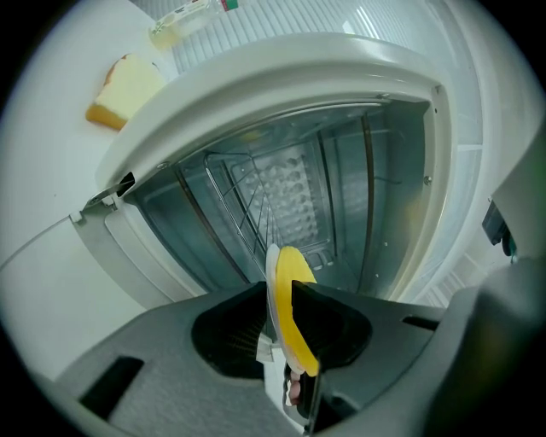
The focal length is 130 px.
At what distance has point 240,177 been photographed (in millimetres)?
289

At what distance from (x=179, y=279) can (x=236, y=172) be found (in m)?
0.246

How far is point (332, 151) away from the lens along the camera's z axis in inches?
9.00

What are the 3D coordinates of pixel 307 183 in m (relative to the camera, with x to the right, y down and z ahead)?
(0.077, -0.084, 0.303)

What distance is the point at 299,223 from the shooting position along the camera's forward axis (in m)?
0.358

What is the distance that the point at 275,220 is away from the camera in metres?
0.353

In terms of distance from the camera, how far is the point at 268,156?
0.271 m

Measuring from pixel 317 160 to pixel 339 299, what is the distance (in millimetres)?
277

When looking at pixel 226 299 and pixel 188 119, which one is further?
pixel 226 299

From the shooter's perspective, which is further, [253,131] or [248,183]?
[248,183]

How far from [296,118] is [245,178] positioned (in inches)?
9.43

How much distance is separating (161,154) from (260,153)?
0.246 m

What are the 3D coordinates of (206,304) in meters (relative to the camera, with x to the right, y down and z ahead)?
(-0.040, 0.049, 0.061)

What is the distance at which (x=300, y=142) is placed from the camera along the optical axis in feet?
0.837

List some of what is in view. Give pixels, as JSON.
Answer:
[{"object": "wire rack", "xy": [243, 192]}, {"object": "plate", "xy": [270, 261]}]

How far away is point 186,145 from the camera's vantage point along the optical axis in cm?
5.0

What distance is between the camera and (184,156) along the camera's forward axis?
0.209ft

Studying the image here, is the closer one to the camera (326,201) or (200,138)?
(200,138)
